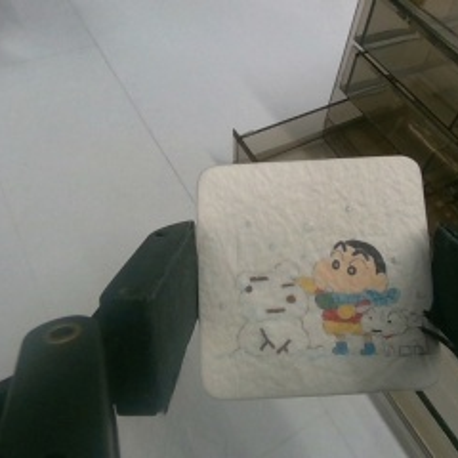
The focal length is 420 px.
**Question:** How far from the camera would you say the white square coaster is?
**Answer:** The depth is 9.2 cm.

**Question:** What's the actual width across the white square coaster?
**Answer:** I'd say 5.0 cm.

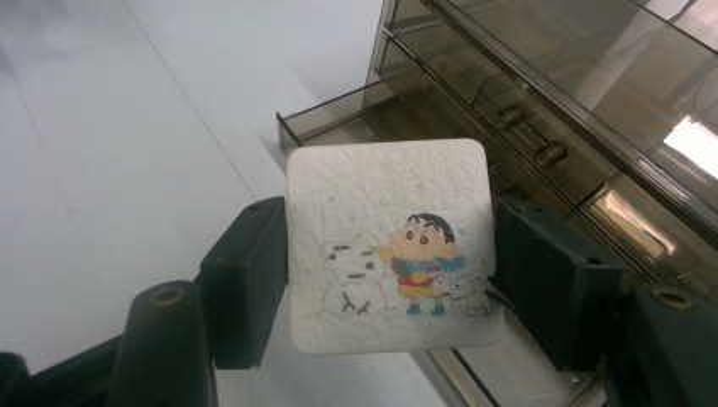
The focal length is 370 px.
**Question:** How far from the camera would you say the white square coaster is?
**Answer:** The depth is 8.8 cm.

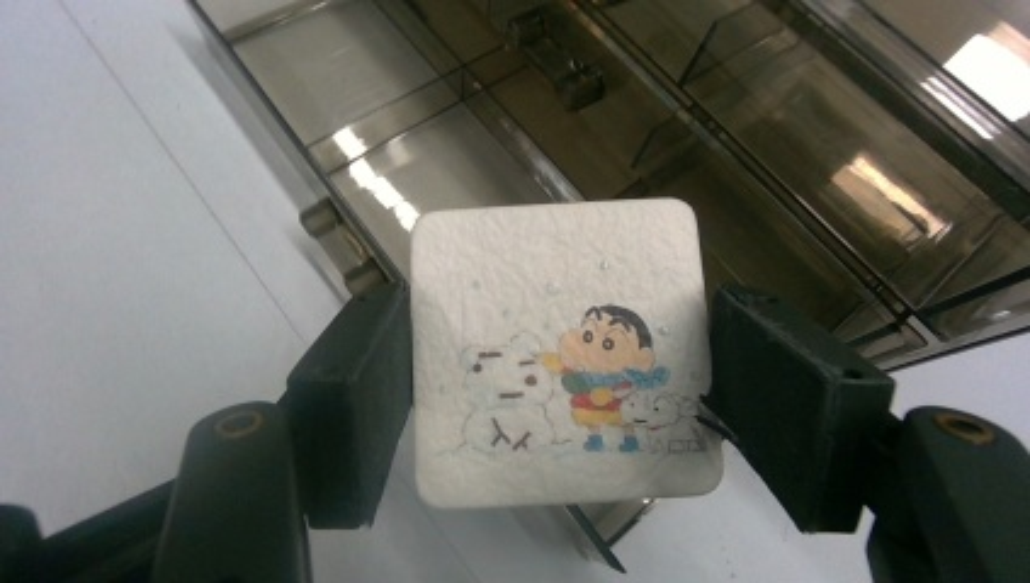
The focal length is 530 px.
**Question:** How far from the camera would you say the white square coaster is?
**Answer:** The depth is 8.7 cm.

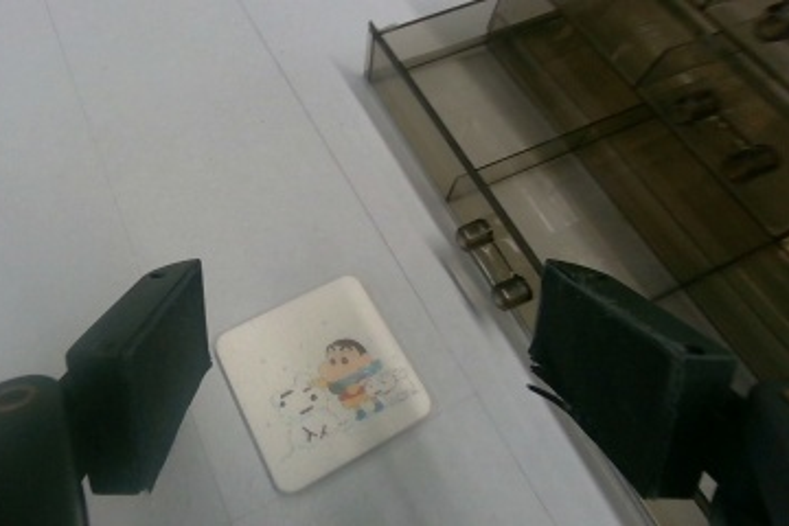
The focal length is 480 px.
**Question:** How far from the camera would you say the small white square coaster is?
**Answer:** The depth is 16.0 cm.

